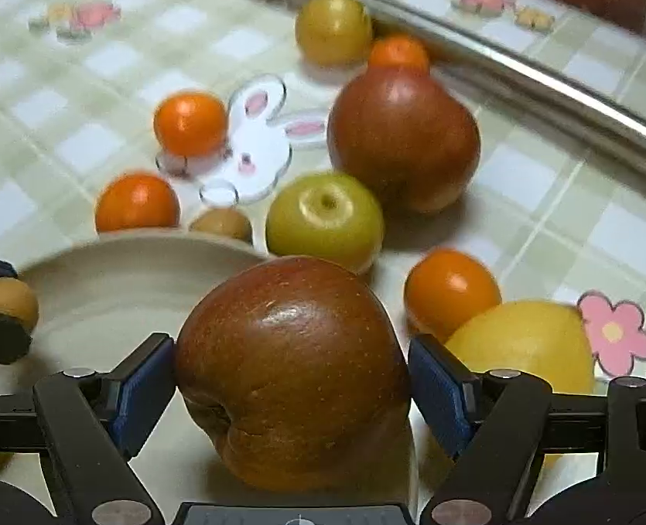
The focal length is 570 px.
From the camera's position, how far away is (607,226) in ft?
0.853

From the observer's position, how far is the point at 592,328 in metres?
0.229

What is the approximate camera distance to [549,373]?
0.534 feet

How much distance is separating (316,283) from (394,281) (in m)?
0.117

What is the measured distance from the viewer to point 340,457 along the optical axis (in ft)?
0.422

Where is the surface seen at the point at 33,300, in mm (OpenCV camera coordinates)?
(-105, 16, 193)

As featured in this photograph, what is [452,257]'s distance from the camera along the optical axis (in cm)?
21.9

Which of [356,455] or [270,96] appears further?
[270,96]

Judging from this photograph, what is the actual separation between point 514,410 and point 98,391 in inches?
2.97

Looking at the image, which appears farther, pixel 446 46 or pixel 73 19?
pixel 73 19

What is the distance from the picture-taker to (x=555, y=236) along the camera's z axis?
0.259 metres

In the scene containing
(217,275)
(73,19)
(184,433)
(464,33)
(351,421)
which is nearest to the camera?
(351,421)

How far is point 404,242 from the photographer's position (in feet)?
0.856

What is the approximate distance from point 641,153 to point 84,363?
283 mm

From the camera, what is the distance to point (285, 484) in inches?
5.12

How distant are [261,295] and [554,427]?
72 mm

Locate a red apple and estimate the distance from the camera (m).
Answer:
[293,366], 0.125 m

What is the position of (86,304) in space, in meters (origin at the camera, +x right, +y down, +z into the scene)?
(-0.101, 0.019, 0.234)
